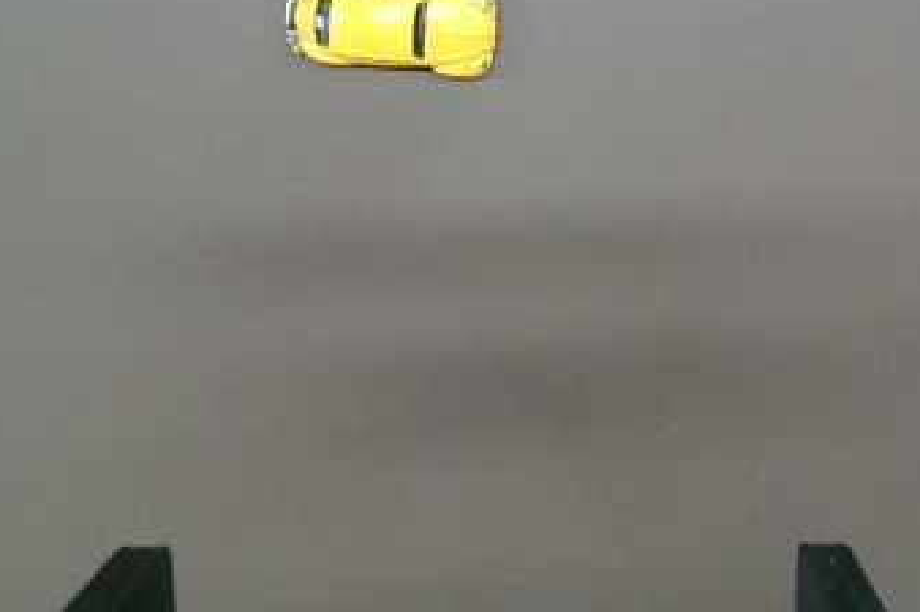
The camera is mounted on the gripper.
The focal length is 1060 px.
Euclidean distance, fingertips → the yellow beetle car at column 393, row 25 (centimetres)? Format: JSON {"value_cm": 41.4}
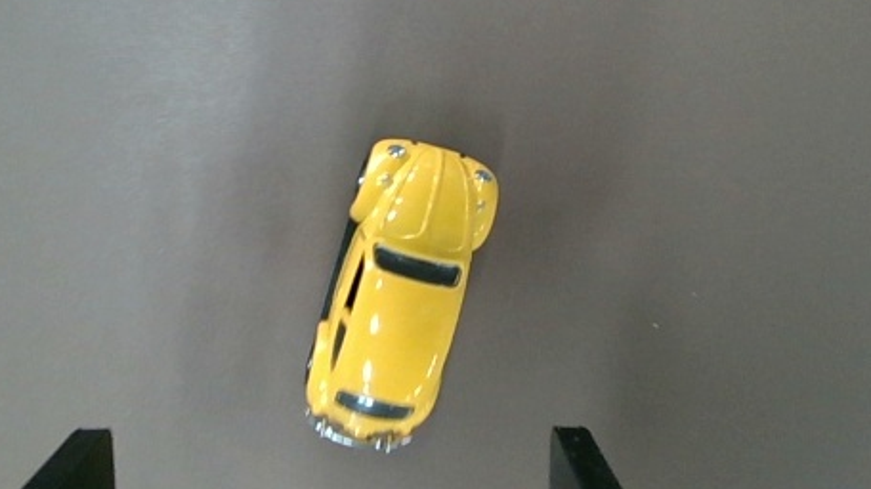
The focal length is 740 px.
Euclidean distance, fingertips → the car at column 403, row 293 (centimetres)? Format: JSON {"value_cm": 6.3}
